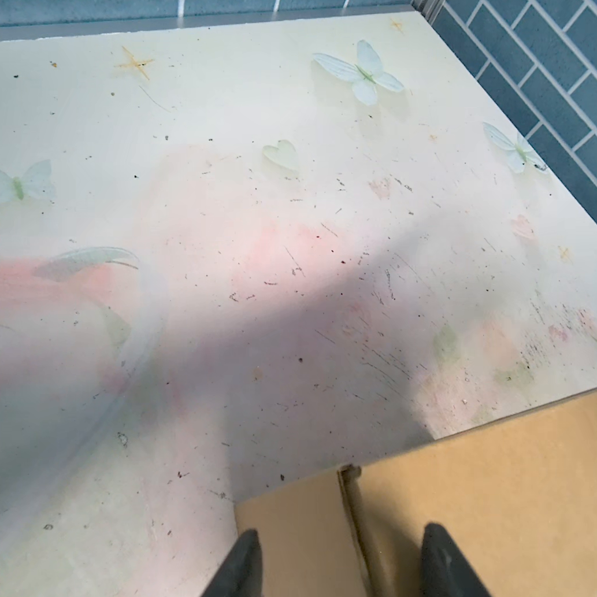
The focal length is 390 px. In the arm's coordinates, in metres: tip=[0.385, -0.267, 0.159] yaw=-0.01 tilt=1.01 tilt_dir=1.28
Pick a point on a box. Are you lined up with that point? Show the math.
Box: pixel (556, 490)
Where the gripper would land if lowered vertically: (341, 532)
Gap right in the picture ≈ 0.075 m
Gap up in the picture ≈ 0.011 m
Picture right, in the arm's axes = (cos(yaw), sin(yaw)) = (cos(-0.01), sin(-0.01)) = (1.000, -0.010)
Picture up, in the arm's axes = (-sin(yaw), cos(yaw)) = (0.010, 1.000)
Move = gap right * picture right + gap up * picture up = 0.075 * (1.000, -0.010) + 0.011 * (0.010, 1.000) = (0.075, 0.010) m
Goal = tip + move = (0.385, -0.267) + (0.075, 0.010) = (0.460, -0.257) m
Length of the move = sqrt(0.075^2 + 0.010^2) = 0.076 m
Lined up (within 0.02 m)? 0.076 >= 0.02, so no
